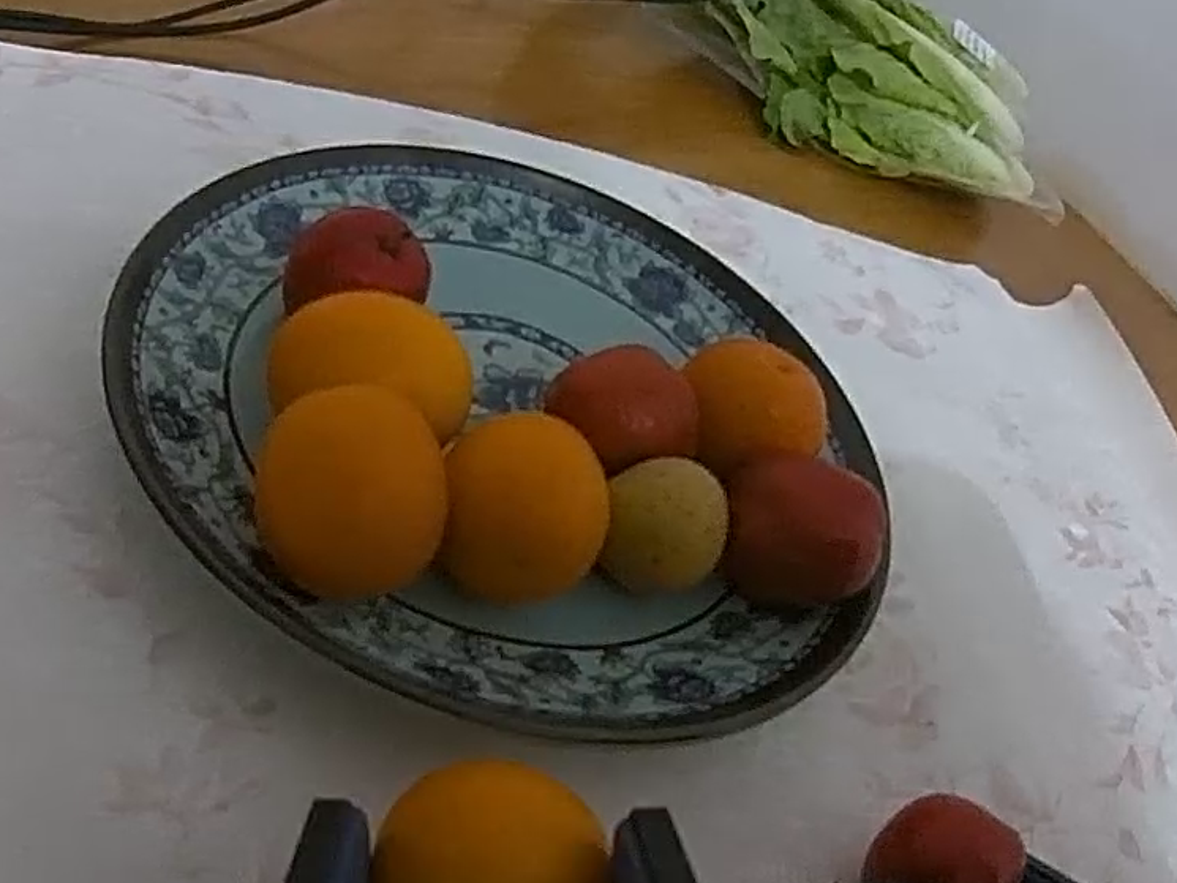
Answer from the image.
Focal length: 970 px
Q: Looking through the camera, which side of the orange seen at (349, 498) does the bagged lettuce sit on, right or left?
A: right
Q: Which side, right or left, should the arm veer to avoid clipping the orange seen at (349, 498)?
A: right
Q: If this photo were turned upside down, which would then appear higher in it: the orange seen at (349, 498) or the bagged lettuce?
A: the orange
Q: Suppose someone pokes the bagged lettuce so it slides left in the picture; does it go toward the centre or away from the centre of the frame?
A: toward the centre
